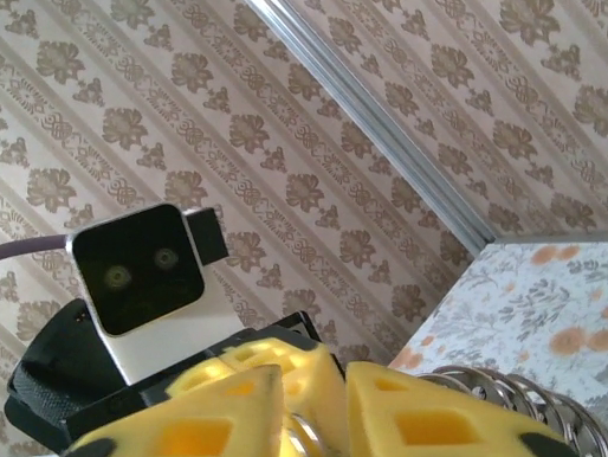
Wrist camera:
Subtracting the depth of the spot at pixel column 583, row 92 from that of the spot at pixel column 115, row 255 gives -32.4 centimetres.
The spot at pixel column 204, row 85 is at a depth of 75.4 centimetres.
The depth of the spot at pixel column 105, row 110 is 71.2 centimetres.
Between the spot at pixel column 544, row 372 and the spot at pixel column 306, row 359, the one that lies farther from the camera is the spot at pixel column 544, row 372.
